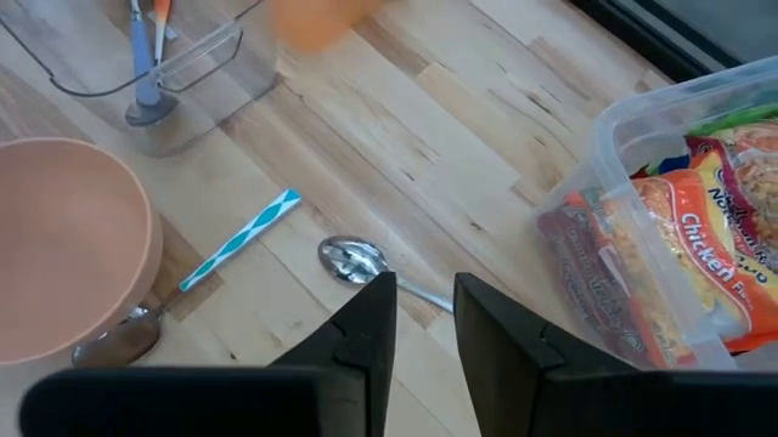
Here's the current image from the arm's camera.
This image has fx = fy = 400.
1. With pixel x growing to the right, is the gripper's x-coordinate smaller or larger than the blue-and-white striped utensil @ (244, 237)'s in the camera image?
larger
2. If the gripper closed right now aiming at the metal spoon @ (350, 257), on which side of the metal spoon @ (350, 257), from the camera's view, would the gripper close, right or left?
right
